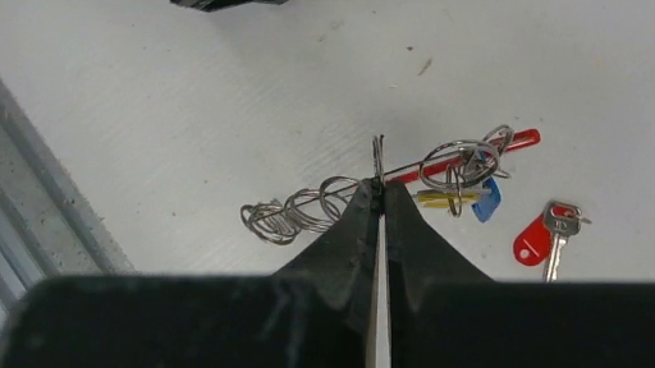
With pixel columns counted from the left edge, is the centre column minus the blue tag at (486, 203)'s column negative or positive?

Negative

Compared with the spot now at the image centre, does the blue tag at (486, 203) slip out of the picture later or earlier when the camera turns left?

Earlier

